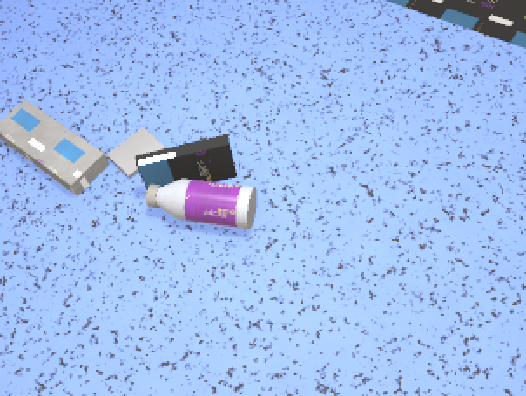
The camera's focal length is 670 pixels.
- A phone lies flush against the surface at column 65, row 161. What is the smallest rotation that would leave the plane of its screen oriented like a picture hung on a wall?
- 90 degrees
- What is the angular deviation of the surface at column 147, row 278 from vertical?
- 90 degrees
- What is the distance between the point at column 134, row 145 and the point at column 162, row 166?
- 10.9 centimetres
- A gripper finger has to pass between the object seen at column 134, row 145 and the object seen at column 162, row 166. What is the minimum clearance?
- 3.0 centimetres
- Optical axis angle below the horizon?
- 58 degrees
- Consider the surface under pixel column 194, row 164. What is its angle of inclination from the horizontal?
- 90 degrees
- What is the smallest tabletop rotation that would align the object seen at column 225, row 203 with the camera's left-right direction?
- 11 degrees
